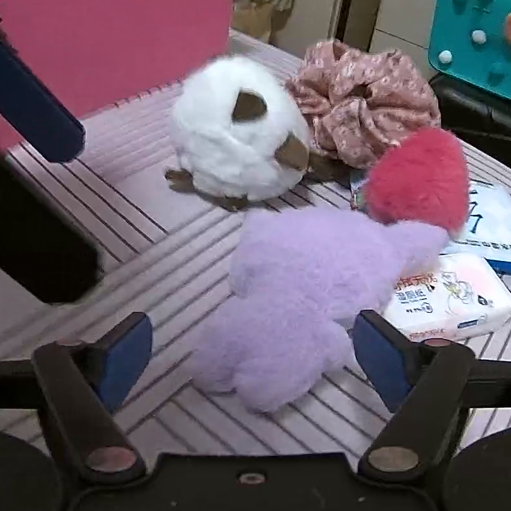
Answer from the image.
<question>Please estimate how far the red round plush located at (419, 182) lies from the purple plush located at (306, 268).</question>
<answer>They're about 88 millimeters apart.</answer>
<question>will need to grip the white plush located at (227, 156), how wide is it</question>
<answer>Just about 70 millimeters.</answer>
<question>What's the 3D distance the pink box located at (109, 11) to the white plush located at (227, 156)?</question>
<answer>Estimated: 143 millimeters.</answer>
<question>camera to the purple plush located at (306, 268) distance pls</question>
<answer>Estimated at 186 millimeters.</answer>
<question>So how far away from us is the red round plush located at (419, 182) in this picture?</question>
<answer>Around 233 millimeters.</answer>
